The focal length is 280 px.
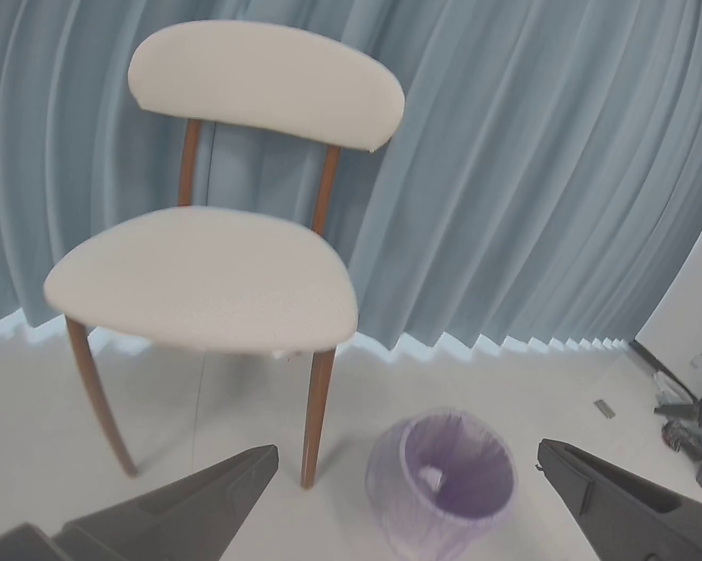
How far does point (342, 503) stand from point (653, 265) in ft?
6.845

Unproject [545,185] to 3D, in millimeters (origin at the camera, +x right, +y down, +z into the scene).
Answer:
(612, -329, 744)

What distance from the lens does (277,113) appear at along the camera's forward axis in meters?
0.491

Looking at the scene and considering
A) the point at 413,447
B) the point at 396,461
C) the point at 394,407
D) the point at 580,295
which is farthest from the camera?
the point at 580,295

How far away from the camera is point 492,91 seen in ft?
1.813

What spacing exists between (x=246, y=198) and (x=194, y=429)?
0.546m

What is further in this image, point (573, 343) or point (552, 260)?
point (573, 343)

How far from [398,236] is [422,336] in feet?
1.320

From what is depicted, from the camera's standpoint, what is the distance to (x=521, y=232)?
82.4cm

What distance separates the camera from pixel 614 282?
43.39 inches

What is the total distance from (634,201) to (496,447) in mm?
1289

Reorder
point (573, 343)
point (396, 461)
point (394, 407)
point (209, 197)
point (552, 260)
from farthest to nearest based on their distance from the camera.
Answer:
point (573, 343)
point (552, 260)
point (394, 407)
point (209, 197)
point (396, 461)

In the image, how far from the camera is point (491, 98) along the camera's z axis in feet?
1.834

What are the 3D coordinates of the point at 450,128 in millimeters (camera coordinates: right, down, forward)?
(239, -393, 632)

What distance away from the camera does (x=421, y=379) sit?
872mm

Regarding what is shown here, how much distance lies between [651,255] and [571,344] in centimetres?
76.4

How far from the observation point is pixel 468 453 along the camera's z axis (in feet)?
1.475

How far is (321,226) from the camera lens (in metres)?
0.642

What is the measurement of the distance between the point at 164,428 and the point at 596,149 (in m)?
1.526

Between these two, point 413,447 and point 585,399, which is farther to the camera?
point 585,399

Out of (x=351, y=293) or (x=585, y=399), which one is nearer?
(x=351, y=293)

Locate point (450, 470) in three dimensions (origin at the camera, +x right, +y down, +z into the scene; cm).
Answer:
(19.2, 38.9, 46.0)

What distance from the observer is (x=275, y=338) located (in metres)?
0.276
